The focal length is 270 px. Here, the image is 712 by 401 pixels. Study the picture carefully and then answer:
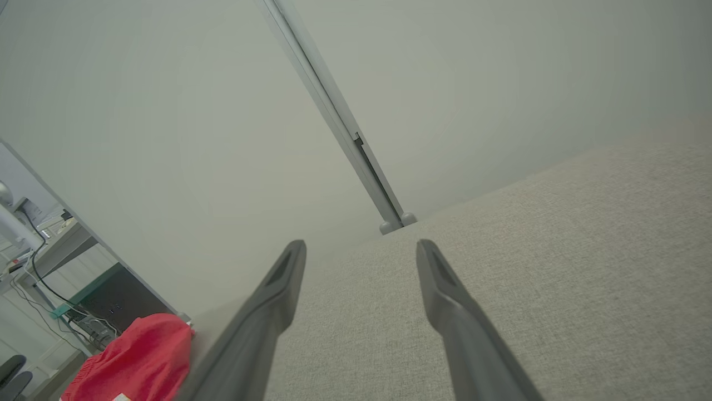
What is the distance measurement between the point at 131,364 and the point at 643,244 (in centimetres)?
62.4

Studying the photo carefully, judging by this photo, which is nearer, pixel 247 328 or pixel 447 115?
pixel 247 328

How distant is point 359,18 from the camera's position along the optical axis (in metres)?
0.581

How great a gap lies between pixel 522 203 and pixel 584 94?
0.457 meters

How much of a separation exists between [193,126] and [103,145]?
32.7 cm

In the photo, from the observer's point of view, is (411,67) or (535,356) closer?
(535,356)

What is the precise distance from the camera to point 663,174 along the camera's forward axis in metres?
0.259

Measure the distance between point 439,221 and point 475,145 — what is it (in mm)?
359

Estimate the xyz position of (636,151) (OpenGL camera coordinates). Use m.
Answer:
(0.335, 0.086, -0.315)

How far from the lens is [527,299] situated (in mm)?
221

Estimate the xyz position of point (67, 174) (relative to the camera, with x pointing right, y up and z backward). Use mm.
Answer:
(-960, 163, -872)

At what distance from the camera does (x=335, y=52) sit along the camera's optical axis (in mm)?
620

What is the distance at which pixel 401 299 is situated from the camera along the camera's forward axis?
0.293 m

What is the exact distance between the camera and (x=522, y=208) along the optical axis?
0.328 m

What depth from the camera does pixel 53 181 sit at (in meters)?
0.893

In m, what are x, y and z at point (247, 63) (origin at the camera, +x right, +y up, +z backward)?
(-0.264, 0.388, -0.658)

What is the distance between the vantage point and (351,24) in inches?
23.21

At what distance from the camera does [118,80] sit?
0.710 meters

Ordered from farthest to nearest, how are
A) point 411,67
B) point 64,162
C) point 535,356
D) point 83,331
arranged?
point 83,331
point 64,162
point 411,67
point 535,356

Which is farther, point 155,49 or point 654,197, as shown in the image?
point 155,49

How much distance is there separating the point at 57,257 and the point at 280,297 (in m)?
1.792

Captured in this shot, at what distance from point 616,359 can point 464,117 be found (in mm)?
593

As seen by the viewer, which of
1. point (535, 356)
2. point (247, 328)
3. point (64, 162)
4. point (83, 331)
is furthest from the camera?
point (83, 331)
